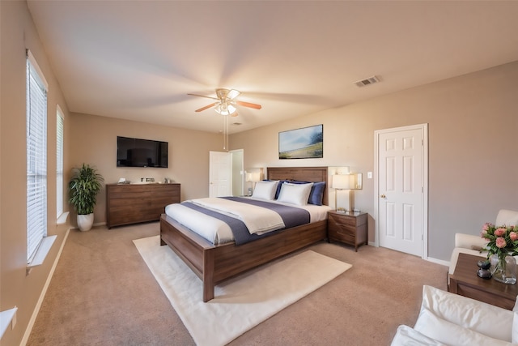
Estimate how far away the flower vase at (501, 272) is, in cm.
158.6
